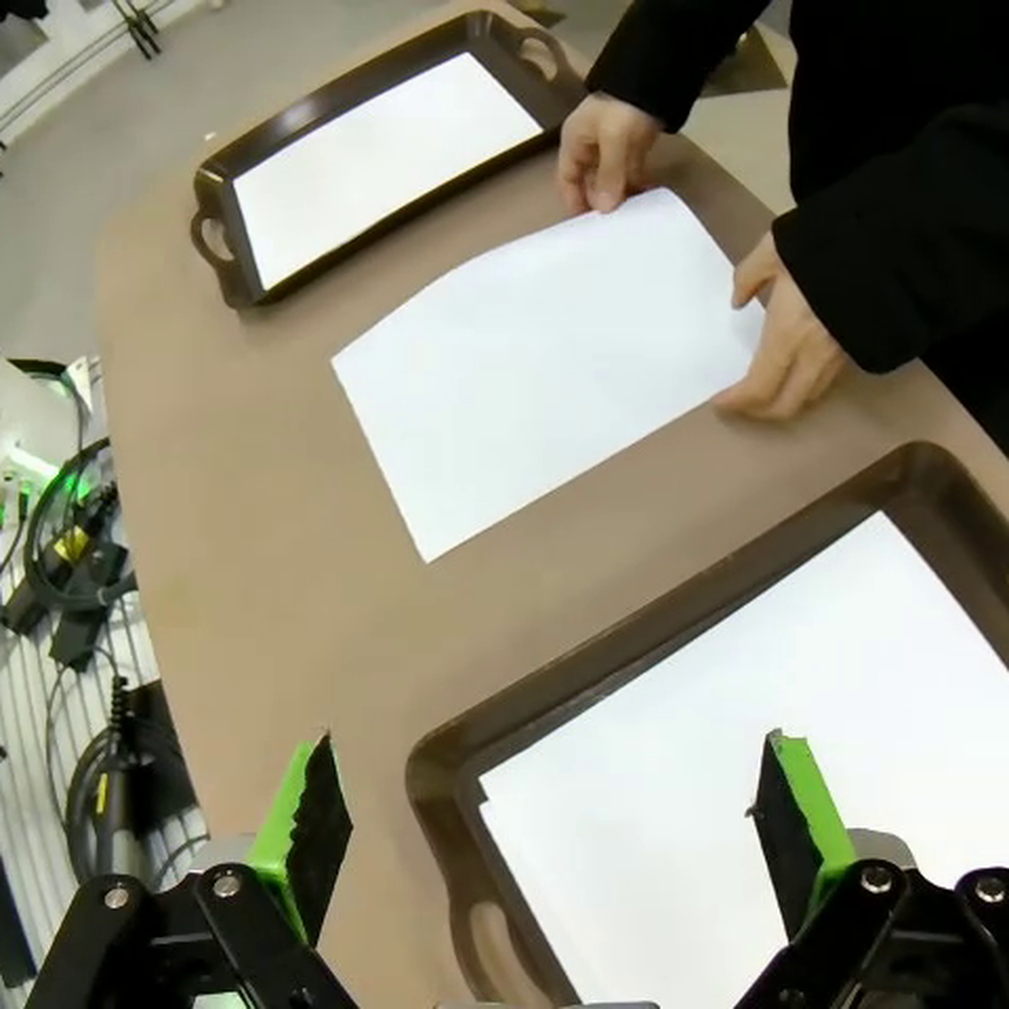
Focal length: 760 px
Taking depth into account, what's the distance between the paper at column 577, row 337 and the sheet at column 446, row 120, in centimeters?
My estimate is 32.4 cm.

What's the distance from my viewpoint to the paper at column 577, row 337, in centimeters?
Roughly 55.1 cm.

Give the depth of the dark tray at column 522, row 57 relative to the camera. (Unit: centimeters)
Maybe 70.3 cm.

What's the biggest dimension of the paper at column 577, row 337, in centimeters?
around 30.7 cm

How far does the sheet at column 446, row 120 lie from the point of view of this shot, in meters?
About 0.685 m from the camera.

